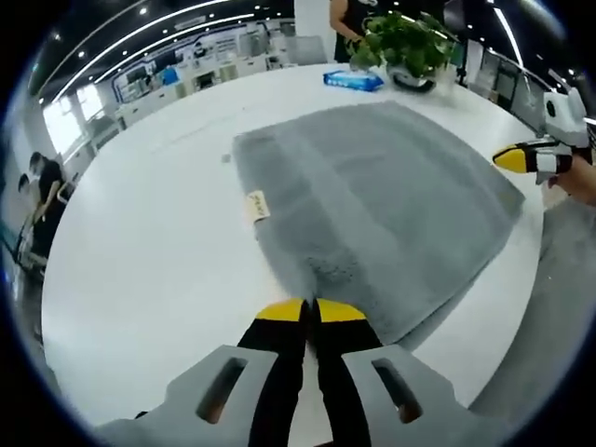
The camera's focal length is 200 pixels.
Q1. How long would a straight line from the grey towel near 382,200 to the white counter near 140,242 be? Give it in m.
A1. 0.278

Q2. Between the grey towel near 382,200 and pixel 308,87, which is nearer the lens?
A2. grey towel near 382,200

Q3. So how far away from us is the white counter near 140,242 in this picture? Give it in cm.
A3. 17.5

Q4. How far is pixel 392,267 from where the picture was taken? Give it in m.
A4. 0.134

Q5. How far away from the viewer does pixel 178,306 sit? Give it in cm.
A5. 13.1

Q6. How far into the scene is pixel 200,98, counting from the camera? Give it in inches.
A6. 23.4

